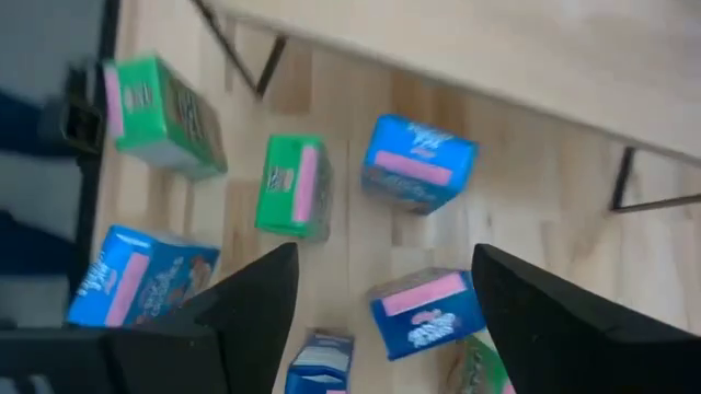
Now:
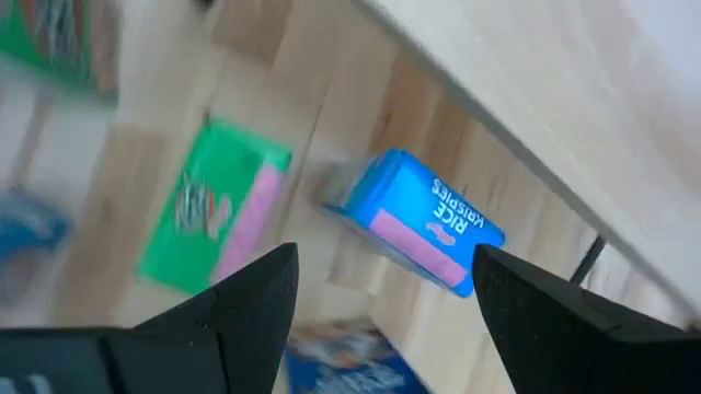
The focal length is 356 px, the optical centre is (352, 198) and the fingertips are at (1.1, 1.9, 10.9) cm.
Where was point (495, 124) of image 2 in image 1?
[429, 79]
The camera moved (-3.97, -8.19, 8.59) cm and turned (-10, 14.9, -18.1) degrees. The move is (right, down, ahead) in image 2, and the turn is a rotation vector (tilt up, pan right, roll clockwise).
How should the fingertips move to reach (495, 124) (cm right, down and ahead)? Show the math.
Match in image 1: (429, 79)
Lens distortion: small
Corrected for the turn = (429, 79) rotated by (10, -14.9, 18.1) degrees = (383, 29)
Disparity in x = 383 − 495 = -112 px
Pixels from centre = 383 − 352 = 31 px
Depth = (focal length × move right − pixels from centre × move ahead) / disparity = (356 × (-3.97) − 31 × 8.59) / (-112) = (-1413.32 − 266.29) / (-112) = -1679.61 / (-112) = 15.0 cm
Right of the camera = (x − centre x) × depth / focal length = (495 − 352) × 15.0 / 356 = 6.0 cm
Down from the camera = (y − centre y) × depth / focal length = (124 − 198) × 15.0 / 356 = -3.1 cm
From the fingertips = (right, down, depth) − fingertips = (6.0, -3.1, 15.0) − (1.1, 1.9, 10.9) = (4.9, -5.0, 4.1) cm
Between the fingers? no
